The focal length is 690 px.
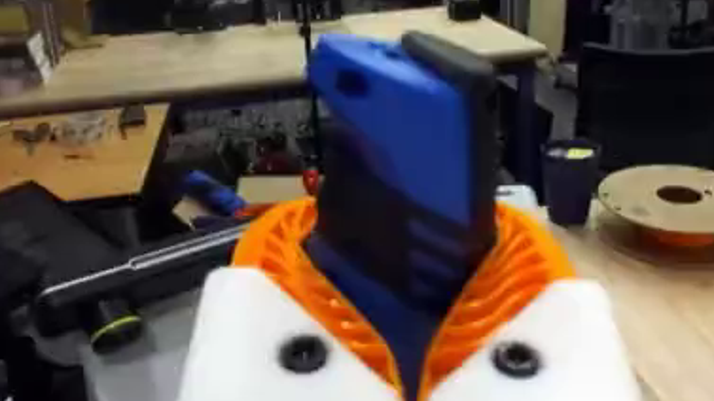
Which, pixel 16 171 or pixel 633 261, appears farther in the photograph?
pixel 16 171

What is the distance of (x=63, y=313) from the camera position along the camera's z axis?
260mm

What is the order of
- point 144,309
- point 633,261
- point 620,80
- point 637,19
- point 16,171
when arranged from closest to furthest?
1. point 144,309
2. point 633,261
3. point 16,171
4. point 620,80
5. point 637,19

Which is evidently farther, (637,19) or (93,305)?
(637,19)

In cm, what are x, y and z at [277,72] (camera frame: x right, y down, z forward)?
(-25.5, -41.4, 223.3)

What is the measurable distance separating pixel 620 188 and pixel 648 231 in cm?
6.6

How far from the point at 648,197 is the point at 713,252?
10.0cm

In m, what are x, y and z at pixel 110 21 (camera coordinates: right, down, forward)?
(-1.295, -0.948, 3.683)

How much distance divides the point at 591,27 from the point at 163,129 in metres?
3.48

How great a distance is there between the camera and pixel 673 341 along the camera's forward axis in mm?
686

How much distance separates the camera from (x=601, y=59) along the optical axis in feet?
6.10

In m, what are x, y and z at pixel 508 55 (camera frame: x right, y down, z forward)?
(0.504, -0.483, 2.260)

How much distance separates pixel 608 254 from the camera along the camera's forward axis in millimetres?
847

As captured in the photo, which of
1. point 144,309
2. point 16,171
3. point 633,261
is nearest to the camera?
point 144,309

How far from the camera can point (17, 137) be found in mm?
1759

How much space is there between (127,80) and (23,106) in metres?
0.32

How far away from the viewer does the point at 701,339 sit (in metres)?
0.69

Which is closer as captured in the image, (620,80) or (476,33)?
(620,80)

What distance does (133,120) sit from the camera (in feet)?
5.98

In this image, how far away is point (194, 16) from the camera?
2949 millimetres

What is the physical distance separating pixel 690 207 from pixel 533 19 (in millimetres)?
3954

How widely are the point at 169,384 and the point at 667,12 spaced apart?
4267 mm

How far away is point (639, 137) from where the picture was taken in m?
1.92
